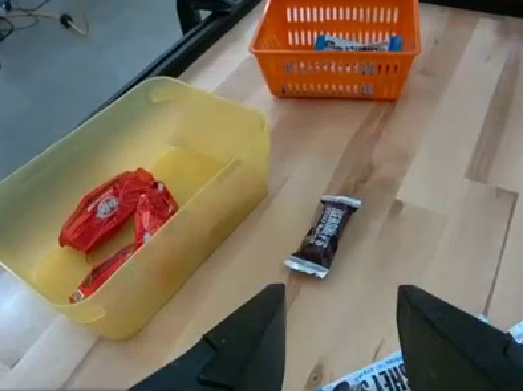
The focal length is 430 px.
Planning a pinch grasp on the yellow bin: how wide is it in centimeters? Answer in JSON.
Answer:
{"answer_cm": 13.8}
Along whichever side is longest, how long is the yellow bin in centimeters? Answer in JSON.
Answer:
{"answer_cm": 19.6}
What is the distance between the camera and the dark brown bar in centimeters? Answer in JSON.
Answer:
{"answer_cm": 30.9}
